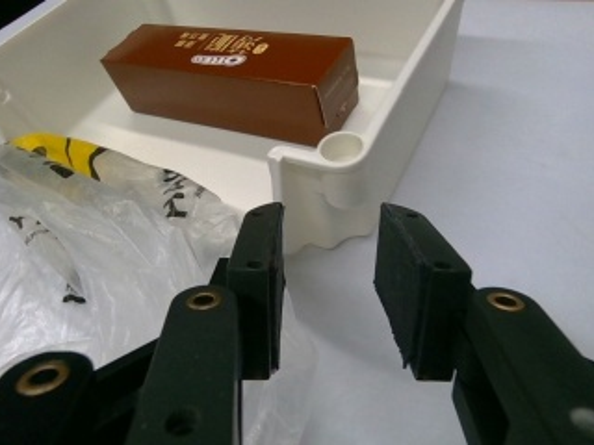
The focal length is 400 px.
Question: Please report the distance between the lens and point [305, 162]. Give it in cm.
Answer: 14.6 cm from the camera.

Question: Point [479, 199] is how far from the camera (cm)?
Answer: 21.5 cm, roughly.

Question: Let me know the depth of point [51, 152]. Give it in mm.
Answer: Estimated at 256 mm.

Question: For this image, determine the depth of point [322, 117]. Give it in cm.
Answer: Approximately 23.9 cm.

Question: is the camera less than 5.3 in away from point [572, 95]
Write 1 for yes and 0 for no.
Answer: 0

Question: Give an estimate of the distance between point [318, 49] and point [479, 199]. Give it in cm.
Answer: 12.8 cm or so.

